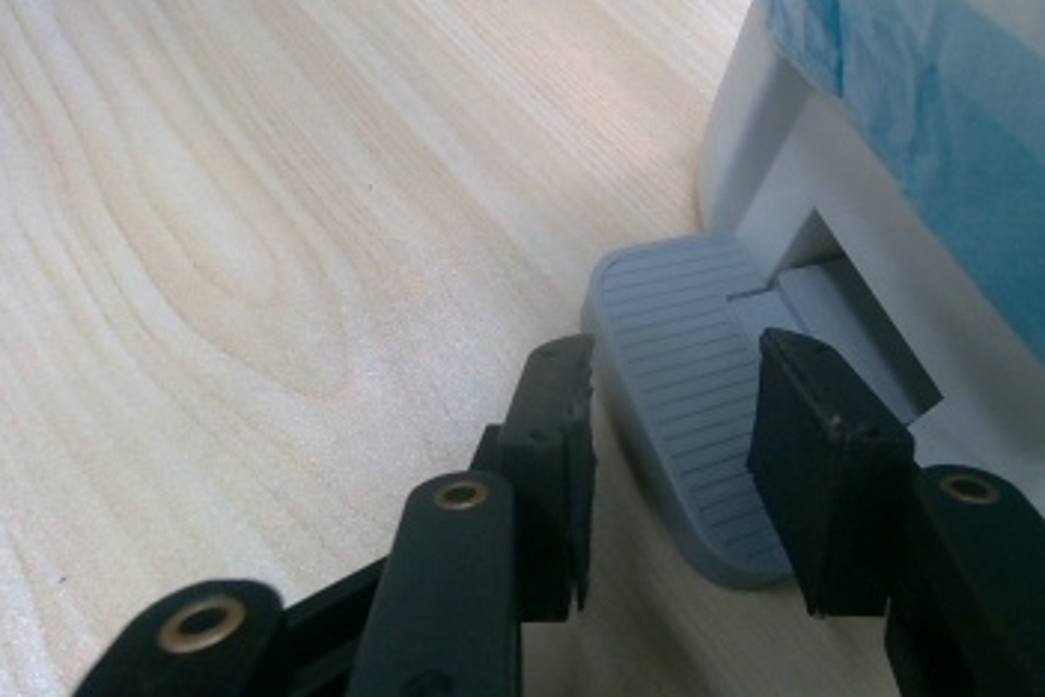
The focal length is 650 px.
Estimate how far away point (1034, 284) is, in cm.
6.9
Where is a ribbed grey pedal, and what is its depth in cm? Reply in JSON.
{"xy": [674, 349], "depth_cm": 11.3}
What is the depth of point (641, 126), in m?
0.171
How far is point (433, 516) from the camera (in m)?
0.062
